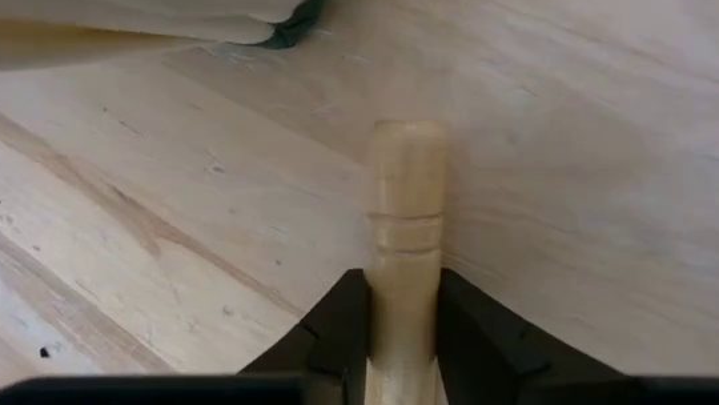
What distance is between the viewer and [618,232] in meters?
0.077

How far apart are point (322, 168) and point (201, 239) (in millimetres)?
35

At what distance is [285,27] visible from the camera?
0.291 feet

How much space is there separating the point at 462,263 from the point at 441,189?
0.015 metres

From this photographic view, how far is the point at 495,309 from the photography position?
7.8 cm

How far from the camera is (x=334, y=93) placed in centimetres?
8.8

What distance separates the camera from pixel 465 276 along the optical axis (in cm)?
8.6

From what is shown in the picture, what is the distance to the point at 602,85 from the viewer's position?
75 millimetres

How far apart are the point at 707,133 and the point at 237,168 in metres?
0.089

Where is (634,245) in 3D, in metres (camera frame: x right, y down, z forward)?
(0.049, 0.008, 0.077)

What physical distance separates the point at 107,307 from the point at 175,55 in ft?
0.218

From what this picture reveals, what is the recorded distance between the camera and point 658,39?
0.072 m

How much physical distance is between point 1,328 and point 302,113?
4.38 inches

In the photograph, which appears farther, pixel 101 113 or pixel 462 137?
pixel 101 113

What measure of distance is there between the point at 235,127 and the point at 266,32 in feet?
0.069

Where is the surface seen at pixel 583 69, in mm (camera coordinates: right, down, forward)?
(39, -23, 76)

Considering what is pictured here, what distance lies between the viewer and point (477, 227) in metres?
0.084

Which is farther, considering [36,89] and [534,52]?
[36,89]

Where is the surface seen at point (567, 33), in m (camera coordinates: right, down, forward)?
(0.036, -0.029, 0.076)

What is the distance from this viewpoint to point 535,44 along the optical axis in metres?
0.077

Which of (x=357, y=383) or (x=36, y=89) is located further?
(x=36, y=89)
